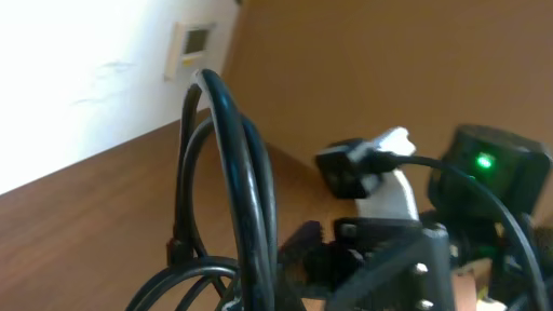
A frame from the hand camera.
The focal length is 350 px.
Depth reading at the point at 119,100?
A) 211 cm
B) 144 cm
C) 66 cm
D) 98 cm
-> C) 66 cm
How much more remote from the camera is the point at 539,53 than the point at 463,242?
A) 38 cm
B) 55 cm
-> A) 38 cm
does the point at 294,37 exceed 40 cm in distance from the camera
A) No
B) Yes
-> B) Yes
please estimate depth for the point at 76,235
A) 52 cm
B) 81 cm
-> A) 52 cm
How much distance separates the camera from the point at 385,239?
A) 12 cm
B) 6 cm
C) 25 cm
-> C) 25 cm
